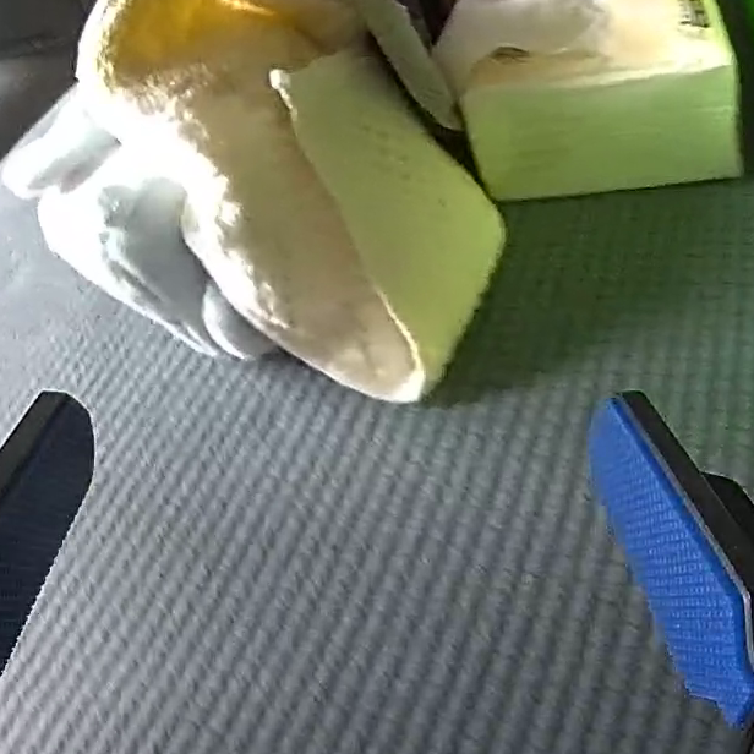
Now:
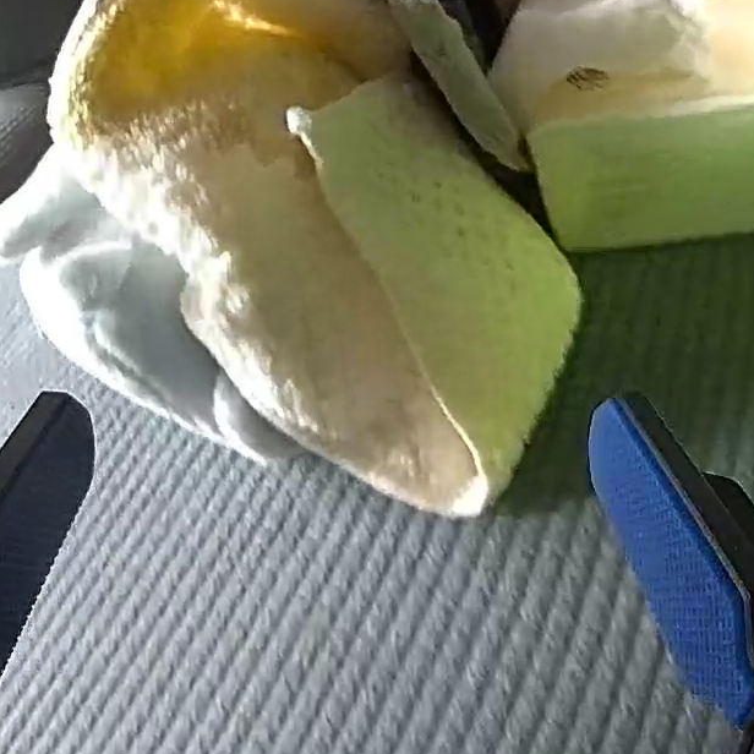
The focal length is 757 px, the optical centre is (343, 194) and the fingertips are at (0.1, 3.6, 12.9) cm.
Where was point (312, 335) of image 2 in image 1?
[286, 248]
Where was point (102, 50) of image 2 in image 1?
[123, 21]
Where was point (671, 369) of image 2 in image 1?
[576, 292]
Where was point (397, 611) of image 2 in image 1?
[350, 483]
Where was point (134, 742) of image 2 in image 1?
[129, 606]
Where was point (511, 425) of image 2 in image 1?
[444, 331]
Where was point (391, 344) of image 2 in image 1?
[347, 260]
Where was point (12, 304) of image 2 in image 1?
[10, 249]
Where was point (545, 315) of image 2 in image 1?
[473, 246]
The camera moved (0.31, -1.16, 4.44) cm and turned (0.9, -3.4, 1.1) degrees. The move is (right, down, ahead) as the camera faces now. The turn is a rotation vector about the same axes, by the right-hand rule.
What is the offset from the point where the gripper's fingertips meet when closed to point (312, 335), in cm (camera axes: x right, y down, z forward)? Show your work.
Match in image 1: (286, 248)
Lens distortion: small
Without the rotation = (286, 248) rotated by (-0.9, 3.4, -1.1) degrees = (332, 260)
Disparity in y = 260 − 335 = -75 px
Pixels from centre = 260 − 194 = 66 px
Depth = (focal length × move down − pixels from centre × move ahead) ÷ disparity = (757 × (-1.16) − 66 × 4.44) ÷ (-75) = (-878.12 − 293.04) ÷ (-75) = -1171.16 ÷ (-75) = 15.6 cm
Right of the camera = (x − centre x) × depth ÷ focal length = (312 − 343) × 15.6 ÷ 757 = -0.6 cm
Down from the camera = (y − centre y) × depth ÷ focal length = (335 − 194) × 15.6 ÷ 757 = 2.9 cm
Offset = (right, down, depth) − fingertips = (-0.6, 2.9, 15.6) − (0.1, 3.6, 12.9) = (-0.7, -0.7, 2.7) cm
Between the fingers? no
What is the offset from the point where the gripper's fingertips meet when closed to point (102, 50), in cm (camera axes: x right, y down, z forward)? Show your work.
Match in image 1: (123, 21)
Lens distortion: small
Without the rotation = (123, 21) rotated by (-0.9, 3.4, -1.1) degrees = (169, 40)
Disparity in x = 169 − 102 = 67 px
Pixels from centre = 169 − 343 = -174 px
Depth = (focal length × move right − pixels from centre × move ahead) ÷ disparity = (757 × 0.31 − (-174) × 4.44) ÷ 67 = (234.67 − (-772.56)) ÷ 67 = 1007.23 ÷ 67 = 15.0 cm
Right of the camera ≈ -5.1 cm
Down from the camera ≈ -3.0 cm
Offset = (right, down, depth) − fingertips = (-5.1, -3.0, 15.0) − (0.1, 3.6, 12.9) = (-5.2, -6.6, 2.1) cm
Between the fingers? no
